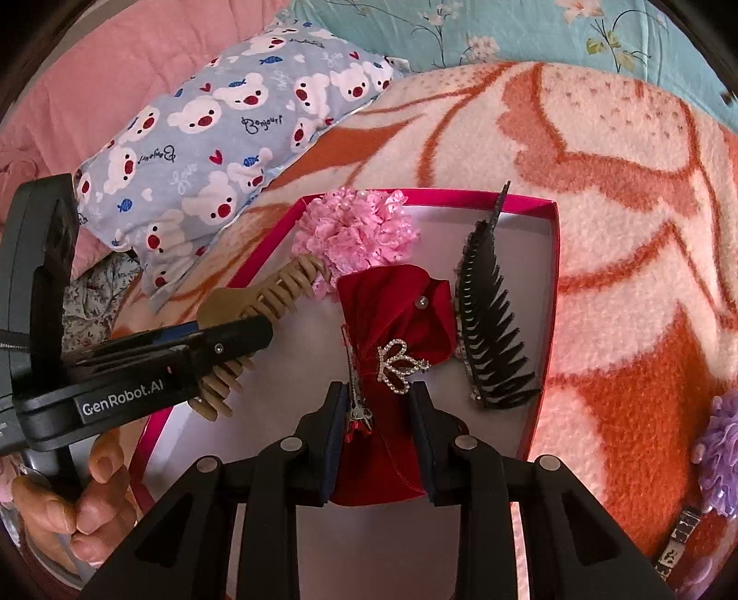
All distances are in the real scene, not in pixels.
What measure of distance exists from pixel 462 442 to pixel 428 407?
0.02 meters

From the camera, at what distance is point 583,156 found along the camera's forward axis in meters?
0.17

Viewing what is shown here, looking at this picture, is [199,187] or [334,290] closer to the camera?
[334,290]

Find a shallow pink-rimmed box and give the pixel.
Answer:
(551, 286)

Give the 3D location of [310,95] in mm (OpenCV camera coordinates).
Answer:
(-92, -317, 308)

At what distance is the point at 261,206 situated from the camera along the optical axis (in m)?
0.33

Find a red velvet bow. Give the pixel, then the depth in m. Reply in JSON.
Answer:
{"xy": [397, 314], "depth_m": 0.138}

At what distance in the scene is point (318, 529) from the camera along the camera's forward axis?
4.08 inches

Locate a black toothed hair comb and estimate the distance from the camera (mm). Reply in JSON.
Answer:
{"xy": [491, 333], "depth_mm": 114}

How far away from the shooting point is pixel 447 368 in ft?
0.44

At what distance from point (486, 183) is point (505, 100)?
0.16 metres

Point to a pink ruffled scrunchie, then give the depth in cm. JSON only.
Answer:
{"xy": [358, 231], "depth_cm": 16.6}

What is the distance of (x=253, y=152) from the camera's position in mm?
301

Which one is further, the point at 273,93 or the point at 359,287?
the point at 273,93

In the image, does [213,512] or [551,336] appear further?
[551,336]

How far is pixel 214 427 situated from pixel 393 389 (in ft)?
0.41

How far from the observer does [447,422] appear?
3.45 inches

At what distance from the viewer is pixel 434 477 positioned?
2.66 inches

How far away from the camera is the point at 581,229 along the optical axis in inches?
5.87

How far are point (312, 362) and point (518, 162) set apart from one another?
0.23m

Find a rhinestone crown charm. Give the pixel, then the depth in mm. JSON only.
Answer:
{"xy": [399, 365], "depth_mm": 131}

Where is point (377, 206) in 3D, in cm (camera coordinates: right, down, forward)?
(0.2, -7.3, 17.8)
